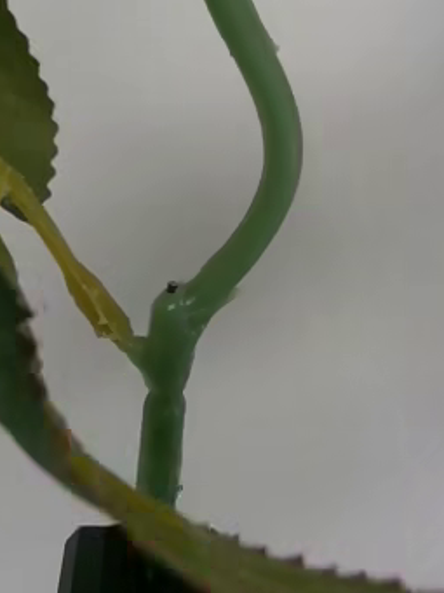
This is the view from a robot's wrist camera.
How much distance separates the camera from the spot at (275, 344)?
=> 0.323 meters.
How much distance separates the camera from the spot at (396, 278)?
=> 0.346 meters.
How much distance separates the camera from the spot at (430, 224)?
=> 0.351 meters.
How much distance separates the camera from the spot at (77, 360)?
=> 0.289 meters.
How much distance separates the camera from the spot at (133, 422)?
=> 0.300 meters.
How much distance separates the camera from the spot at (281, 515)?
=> 0.332 meters.
